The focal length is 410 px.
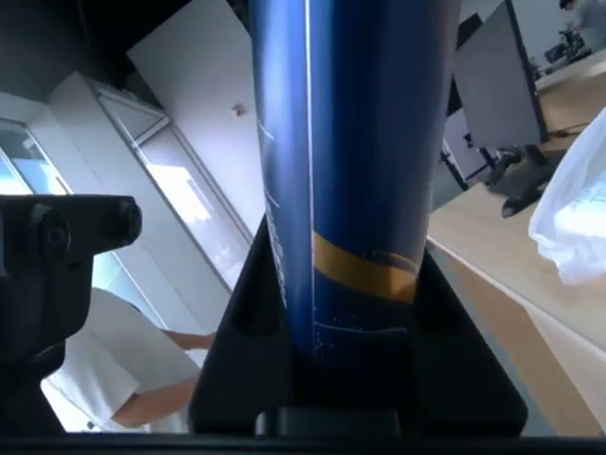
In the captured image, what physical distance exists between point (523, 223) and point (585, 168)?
247 millimetres

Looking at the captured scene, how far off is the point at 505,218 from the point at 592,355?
0.515 metres

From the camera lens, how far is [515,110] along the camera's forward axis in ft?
3.259

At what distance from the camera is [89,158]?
275.9 cm

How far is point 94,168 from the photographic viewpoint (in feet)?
9.077

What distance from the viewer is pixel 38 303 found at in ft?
0.655

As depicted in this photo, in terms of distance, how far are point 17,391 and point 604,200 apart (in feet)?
1.929

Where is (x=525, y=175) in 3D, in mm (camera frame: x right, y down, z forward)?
(577, -134, 1073)

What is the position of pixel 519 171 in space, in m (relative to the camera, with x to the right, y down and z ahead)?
(0.598, -0.154, 1.144)

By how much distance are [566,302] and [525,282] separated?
4.06 inches

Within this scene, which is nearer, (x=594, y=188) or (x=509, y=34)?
(x=594, y=188)

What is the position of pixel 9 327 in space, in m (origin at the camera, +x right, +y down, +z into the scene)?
(-0.133, 0.045, 0.187)

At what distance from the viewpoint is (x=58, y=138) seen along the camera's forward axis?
2.747m

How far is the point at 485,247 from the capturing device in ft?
2.681

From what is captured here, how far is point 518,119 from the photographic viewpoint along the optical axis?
98.8 cm

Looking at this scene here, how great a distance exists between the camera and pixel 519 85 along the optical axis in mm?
930

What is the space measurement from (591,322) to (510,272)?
0.219 meters

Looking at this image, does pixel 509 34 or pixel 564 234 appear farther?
pixel 509 34

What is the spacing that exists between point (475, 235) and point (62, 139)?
2.754 m

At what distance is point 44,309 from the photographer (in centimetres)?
20.3
